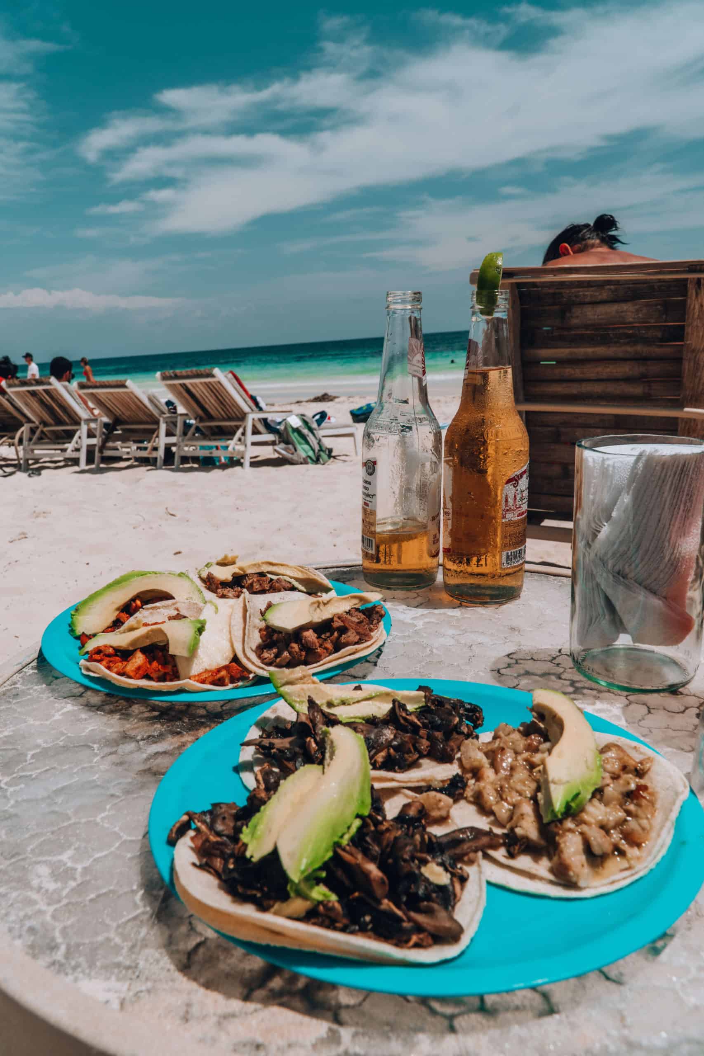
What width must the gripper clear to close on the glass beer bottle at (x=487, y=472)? 0.062m
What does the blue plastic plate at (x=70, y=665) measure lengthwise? 0.223m
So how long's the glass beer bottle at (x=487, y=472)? 0.236m
